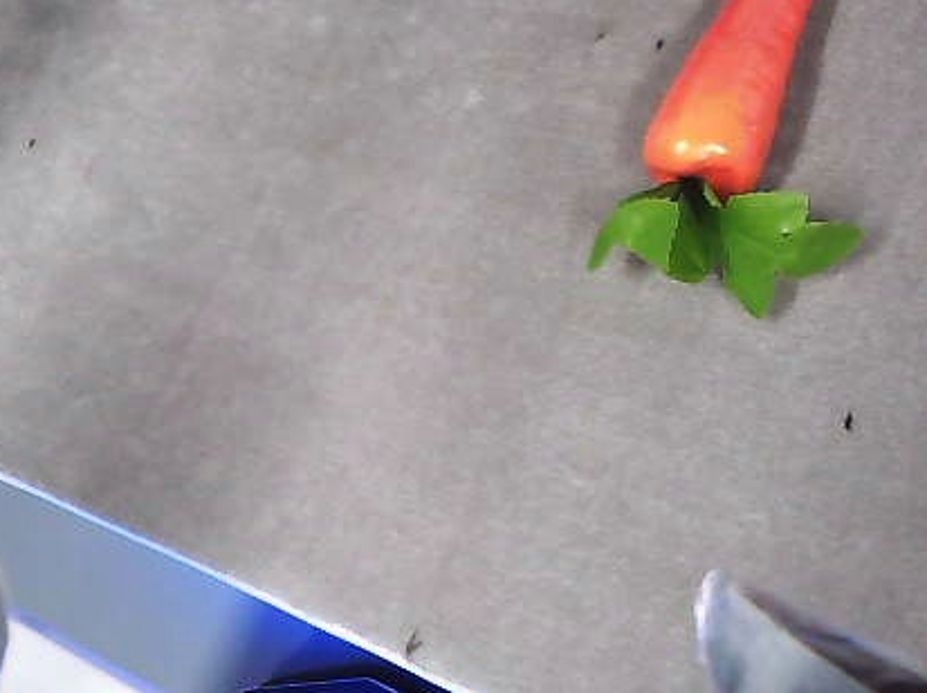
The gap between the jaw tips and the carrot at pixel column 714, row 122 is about 10 inches.
